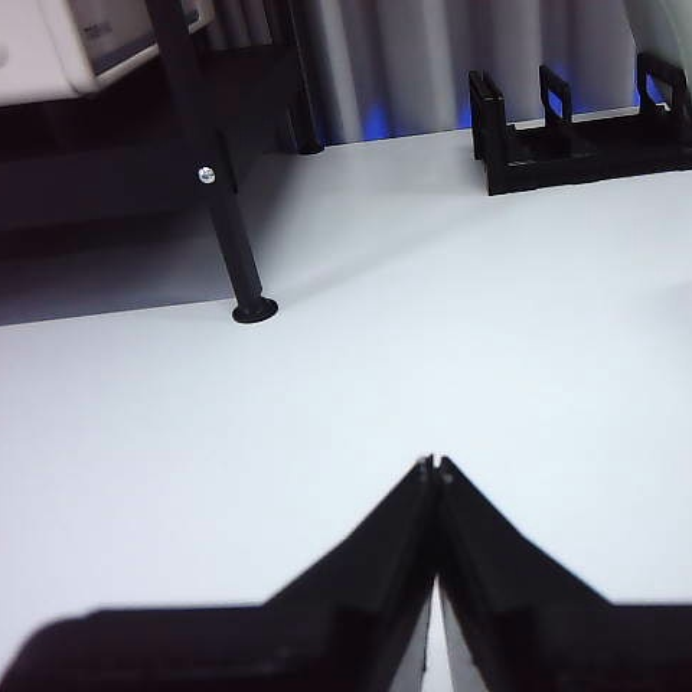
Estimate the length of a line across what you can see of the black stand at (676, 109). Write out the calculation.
True size ≈ 8.5 cm
Endpoints: (671, 64), (683, 169)
Size in pixels = sqrt((683 - 671)^2 + (169 - 64)^2) = 106 px
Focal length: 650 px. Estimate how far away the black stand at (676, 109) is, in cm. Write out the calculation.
Depth = focal length * true size / size in pixels = 650 * 8.5 / 106 = 52.1 cm
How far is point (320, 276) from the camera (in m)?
0.460
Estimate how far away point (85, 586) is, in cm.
25.5
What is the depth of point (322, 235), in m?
0.520
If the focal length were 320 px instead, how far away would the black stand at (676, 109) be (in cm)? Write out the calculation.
Depth = focal length * true size / size in pixels = 320 * 8.5 / 106 = 25.7 cm
